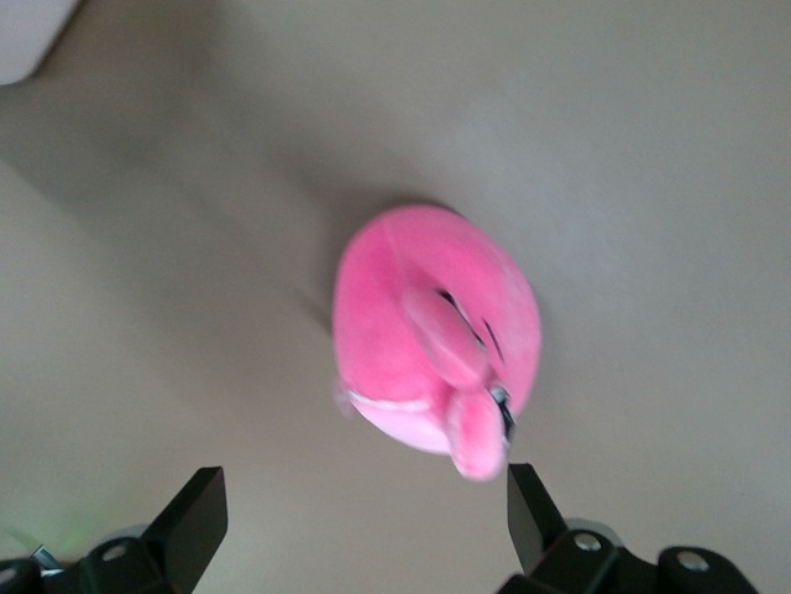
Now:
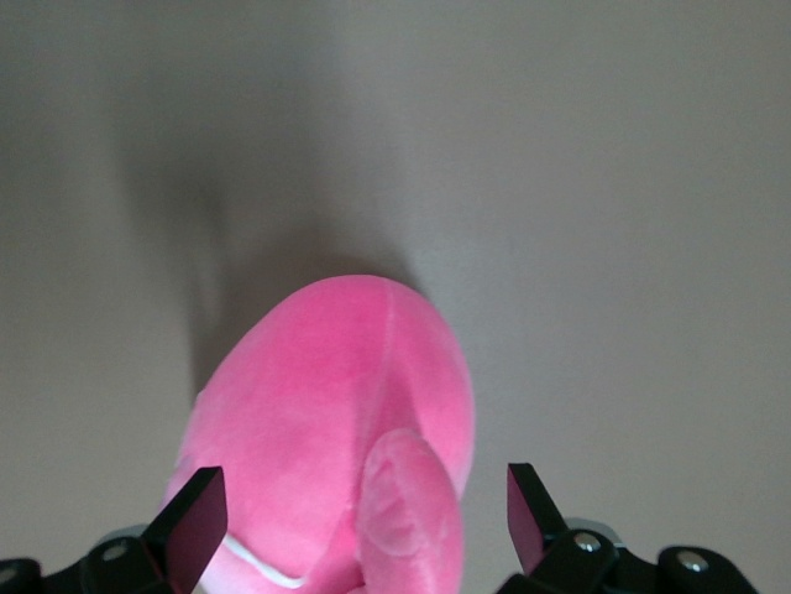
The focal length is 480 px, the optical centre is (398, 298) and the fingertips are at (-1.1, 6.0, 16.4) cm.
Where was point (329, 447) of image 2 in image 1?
[391, 326]
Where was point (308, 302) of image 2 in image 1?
[348, 263]
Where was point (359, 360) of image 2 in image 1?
[383, 274]
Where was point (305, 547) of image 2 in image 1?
[415, 384]
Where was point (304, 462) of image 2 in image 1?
[384, 341]
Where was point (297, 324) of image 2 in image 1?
[347, 279]
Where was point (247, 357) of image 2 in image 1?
[336, 313]
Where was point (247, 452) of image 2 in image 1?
[359, 355]
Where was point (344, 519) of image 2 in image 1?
[422, 357]
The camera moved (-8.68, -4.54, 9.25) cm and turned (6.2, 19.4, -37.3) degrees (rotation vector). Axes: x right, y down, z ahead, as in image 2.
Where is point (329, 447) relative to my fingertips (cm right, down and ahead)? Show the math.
In image 1: (391, 326)
Lens distortion: small
With the camera's turn undone = (391, 326) rotated by (-6.2, -19.4, 37.3) degrees = (197, 314)
Shift in y = 314 − 447 = -133 px
Pixels from centre = 314 − 298 = 16 px
Depth = (focal length × move down − pixels from centre × move ahead) ÷ shift = (480 × (-4.54) − 16 × 9.25) ÷ (-133) = (-2179.2 − 148) ÷ (-133) = -2327.2 ÷ (-133) = 17.5 cm
Right of the camera = (x − centre x) × depth ÷ focal length = (329 − 398) × 17.5 ÷ 480 = -2.5 cm
Down from the camera = (y − centre y) × depth ÷ focal length = (447 − 298) × 17.5 ÷ 480 = 5.4 cm
Offset = (right, down, depth) − fingertips = (-2.5, 5.4, 17.5) − (-1.1, 6.0, 16.4) = (-1.4, -0.6, 1.1) cm
Between the fingers? maybe
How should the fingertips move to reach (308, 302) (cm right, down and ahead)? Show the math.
In image 1: (348, 263)
Lens distortion: small
With the camera's turn undone = (348, 263) rotated by (-6.2, -19.4, 37.3) degrees = (202, 232)
Shift in x = 202 − 308 = -106 px
Pixels from centre = 202 − 398 = -196 px
Depth = (focal length × move right − pixels from centre × move ahead) ÷ shift = (480 × (-8.68) − (-196) × 9.25) ÷ (-106) = (-4166.4 − (-1813)) ÷ (-106) = -2353.4 ÷ (-106) = 22.2 cm
Right of the camera = (x − centre x) × depth ÷ focal length = (308 − 398) × 22.2 ÷ 480 = -4.2 cm
Down from the camera = (y − centre y) × depth ÷ focal length = (302 − 298) × 22.2 ÷ 480 = 0.2 cm
Offset = (right, down, depth) − fingertips = (-4.2, 0.2, 22.2) − (-1.1, 6.0, 16.4) = (-3.1, -5.8, 5.8) cm
Between the fingers? no
